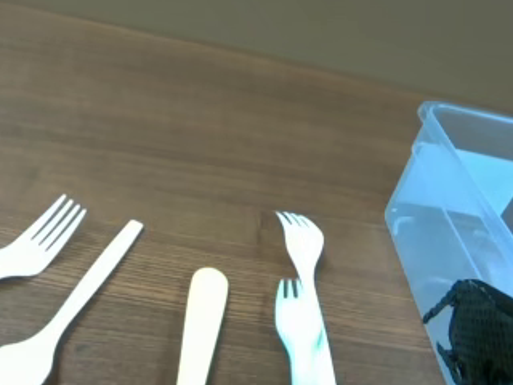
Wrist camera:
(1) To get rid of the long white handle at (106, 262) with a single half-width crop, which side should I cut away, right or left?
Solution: Left
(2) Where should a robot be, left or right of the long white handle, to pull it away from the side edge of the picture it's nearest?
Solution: Right
